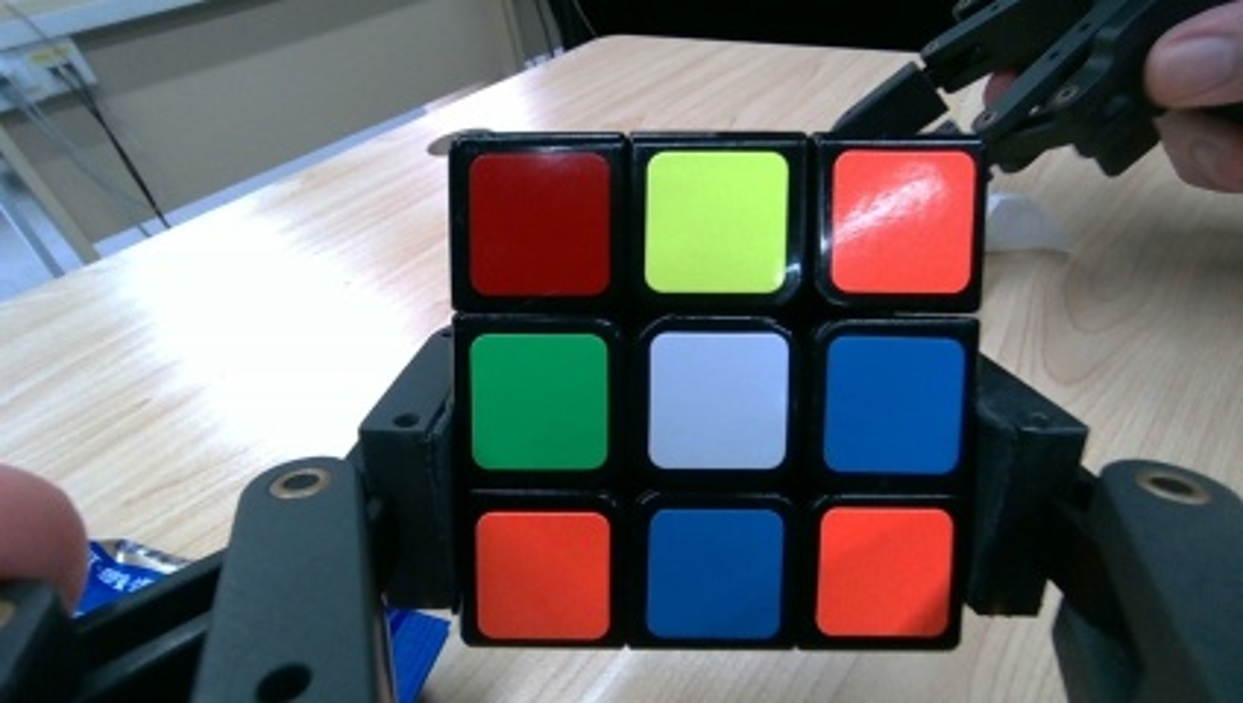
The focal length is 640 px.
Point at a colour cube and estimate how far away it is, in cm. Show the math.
Position in the image: (719, 282)
Opposite edges: (455, 389), (971, 389)
Span in the image = 971 - 455 = 516 px
Real span ≈ 6.0 cm
Distance = focal length * real span / span in the image = 640 * 6.0 / 516 = 7.4 cm
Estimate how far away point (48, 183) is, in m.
1.20
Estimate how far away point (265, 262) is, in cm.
35.0
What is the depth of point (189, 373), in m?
0.28
